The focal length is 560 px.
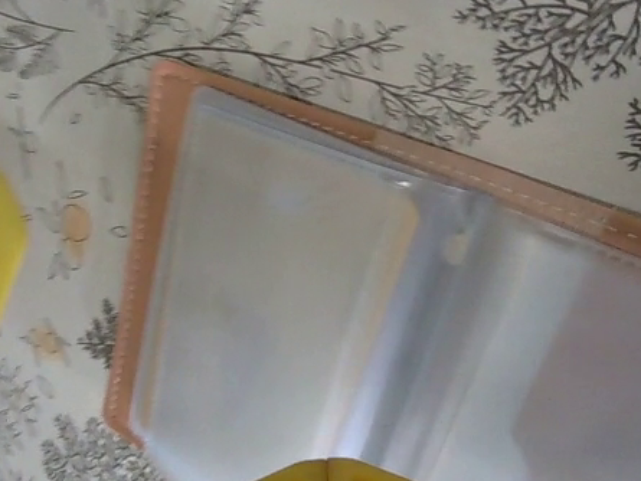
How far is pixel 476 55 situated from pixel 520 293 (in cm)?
4.3

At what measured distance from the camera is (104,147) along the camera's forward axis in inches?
6.08

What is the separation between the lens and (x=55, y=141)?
0.543 feet

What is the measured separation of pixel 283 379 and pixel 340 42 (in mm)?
76

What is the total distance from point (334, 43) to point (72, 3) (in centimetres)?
8.3

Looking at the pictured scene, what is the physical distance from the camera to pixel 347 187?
11.7cm

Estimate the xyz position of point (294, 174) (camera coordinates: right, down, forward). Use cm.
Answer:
(-0.6, -1.4, 12.4)

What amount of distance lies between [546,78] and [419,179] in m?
0.028

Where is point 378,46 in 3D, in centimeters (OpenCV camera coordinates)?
(1.1, -3.7, 11.0)

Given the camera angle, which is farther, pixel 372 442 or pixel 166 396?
pixel 166 396

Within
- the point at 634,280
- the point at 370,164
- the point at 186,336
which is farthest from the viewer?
the point at 186,336

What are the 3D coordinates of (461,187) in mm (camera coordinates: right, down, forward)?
(26, -10, 105)

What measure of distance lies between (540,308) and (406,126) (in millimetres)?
42

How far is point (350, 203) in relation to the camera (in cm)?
11.7

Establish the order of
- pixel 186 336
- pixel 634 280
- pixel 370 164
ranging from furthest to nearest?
pixel 186 336, pixel 370 164, pixel 634 280

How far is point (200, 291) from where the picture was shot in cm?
14.3

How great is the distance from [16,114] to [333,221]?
11.5 cm

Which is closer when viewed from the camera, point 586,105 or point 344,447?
point 586,105

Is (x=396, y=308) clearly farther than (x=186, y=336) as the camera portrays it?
No

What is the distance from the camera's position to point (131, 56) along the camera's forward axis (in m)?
0.145

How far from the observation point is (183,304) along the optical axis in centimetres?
14.6

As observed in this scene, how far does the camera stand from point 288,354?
0.131 metres

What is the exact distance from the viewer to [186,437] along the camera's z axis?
152 mm
